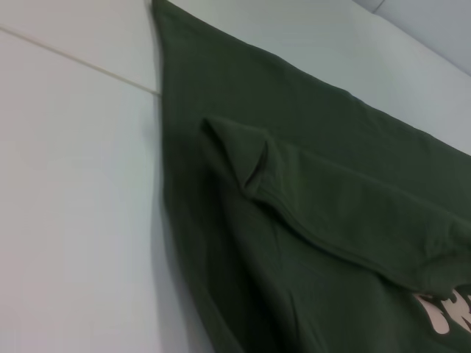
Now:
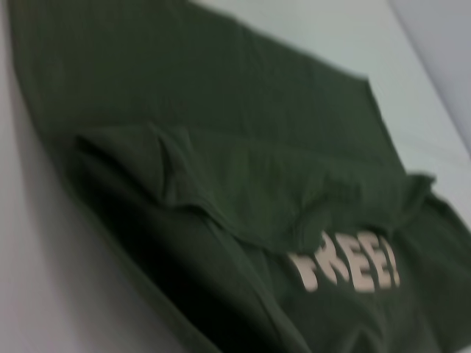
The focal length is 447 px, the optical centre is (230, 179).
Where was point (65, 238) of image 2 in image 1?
[204, 334]
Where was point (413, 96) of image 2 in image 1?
out of view
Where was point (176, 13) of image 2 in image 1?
[304, 117]
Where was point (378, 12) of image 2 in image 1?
out of view
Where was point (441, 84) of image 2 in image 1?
out of view
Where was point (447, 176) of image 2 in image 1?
out of view
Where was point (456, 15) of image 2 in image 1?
out of view
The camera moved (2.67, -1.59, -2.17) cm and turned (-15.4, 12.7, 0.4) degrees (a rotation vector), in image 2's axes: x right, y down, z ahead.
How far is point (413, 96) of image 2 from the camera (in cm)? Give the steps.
Same point in image 1: out of view, so can't triangulate
Depth ≈ 87.1 cm
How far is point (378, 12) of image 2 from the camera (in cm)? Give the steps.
Same point in image 1: out of view, so can't triangulate
Depth ≈ 102.3 cm
